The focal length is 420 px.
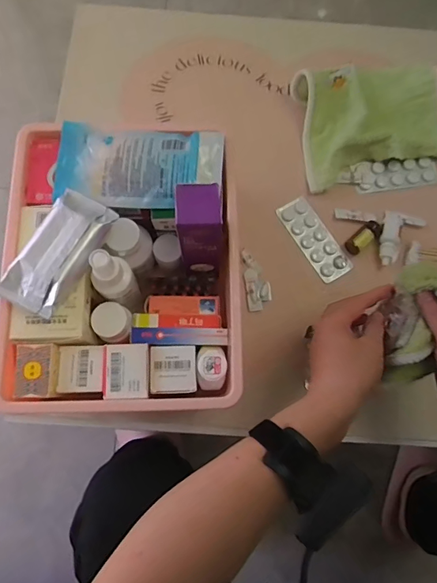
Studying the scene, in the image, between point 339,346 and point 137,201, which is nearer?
point 339,346

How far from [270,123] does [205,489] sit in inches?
19.36

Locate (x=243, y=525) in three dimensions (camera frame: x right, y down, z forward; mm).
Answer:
(18, 173, 312)

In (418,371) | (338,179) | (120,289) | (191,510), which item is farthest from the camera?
(338,179)

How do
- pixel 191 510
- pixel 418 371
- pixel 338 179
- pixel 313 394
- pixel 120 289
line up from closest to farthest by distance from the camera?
pixel 191 510 < pixel 313 394 < pixel 418 371 < pixel 120 289 < pixel 338 179

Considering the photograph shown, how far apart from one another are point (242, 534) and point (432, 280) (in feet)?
0.886

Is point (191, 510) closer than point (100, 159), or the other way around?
point (191, 510)

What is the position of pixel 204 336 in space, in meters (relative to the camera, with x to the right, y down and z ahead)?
(-0.015, 0.046, 0.439)

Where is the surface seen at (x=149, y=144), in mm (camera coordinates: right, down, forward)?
(-75, -158, 455)

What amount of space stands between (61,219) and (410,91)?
1.617ft

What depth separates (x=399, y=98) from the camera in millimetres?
598

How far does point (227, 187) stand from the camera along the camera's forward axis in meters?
0.451

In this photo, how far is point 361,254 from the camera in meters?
0.541

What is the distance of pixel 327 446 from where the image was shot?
1.136ft

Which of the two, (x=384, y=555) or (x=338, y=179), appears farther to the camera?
(x=384, y=555)

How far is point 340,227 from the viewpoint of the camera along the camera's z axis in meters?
0.559

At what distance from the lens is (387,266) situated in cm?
54.1

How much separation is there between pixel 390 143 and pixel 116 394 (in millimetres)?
469

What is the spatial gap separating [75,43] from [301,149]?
1.206ft

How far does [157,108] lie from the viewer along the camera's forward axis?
1.957 feet

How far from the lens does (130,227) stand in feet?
1.484

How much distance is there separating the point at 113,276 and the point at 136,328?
0.064 meters

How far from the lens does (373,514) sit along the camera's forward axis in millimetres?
783
